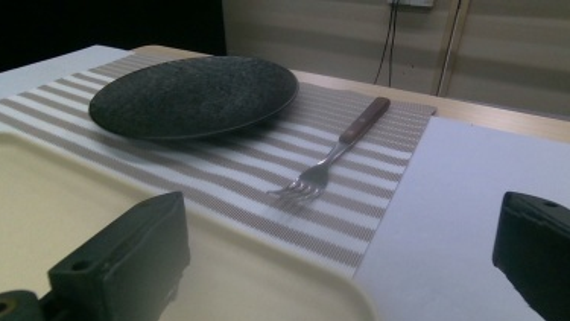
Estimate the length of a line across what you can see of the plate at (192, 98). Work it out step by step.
Actual span ≈ 19.9 cm
Edge pixels: (89, 109), (296, 86)
Span in pixels = √((296 - 89)² + (109 - 86)²) = 208 px
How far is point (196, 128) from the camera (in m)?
0.297
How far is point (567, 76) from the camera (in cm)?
119.0
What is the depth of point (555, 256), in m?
0.070
